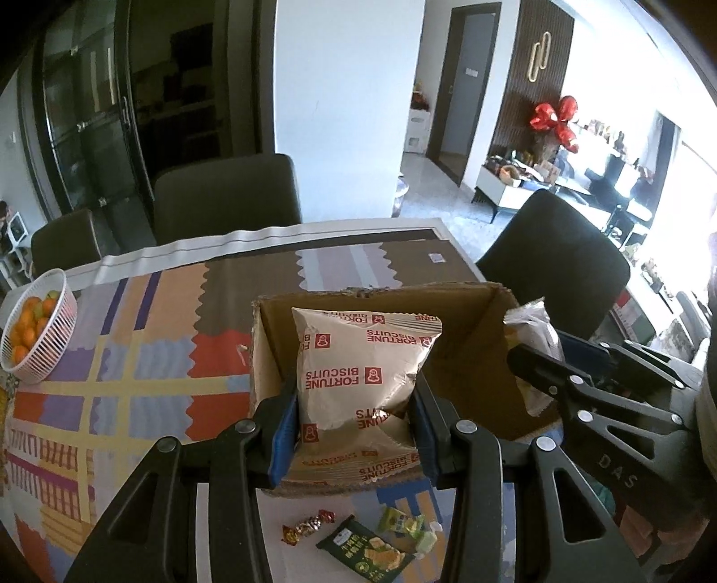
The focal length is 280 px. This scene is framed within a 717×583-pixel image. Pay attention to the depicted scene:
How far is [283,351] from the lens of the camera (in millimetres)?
265

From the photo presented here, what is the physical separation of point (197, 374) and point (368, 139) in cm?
119.2

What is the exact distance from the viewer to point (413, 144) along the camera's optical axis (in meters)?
3.009

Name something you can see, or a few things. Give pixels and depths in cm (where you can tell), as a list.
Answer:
- green snack pack (365,550)
- open cardboard box (467,339): 31.1 cm

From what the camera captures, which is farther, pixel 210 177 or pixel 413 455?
pixel 210 177

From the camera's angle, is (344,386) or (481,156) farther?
(481,156)

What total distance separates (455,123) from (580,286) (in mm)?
3078

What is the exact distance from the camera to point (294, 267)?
1.502 ft

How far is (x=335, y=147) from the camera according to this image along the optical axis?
1105mm

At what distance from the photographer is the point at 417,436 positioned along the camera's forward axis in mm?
89

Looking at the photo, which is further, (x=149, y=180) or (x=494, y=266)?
(x=149, y=180)

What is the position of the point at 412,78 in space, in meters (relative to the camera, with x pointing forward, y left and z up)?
(0.885, -0.251, 0.990)

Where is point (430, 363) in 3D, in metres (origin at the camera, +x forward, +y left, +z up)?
(0.336, -0.096, -0.075)

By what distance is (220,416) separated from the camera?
28.1 cm

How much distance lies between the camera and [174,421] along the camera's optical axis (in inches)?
10.45

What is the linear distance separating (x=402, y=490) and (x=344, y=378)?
0.236 metres

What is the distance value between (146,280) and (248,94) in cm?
105.2

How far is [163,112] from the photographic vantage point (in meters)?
1.501
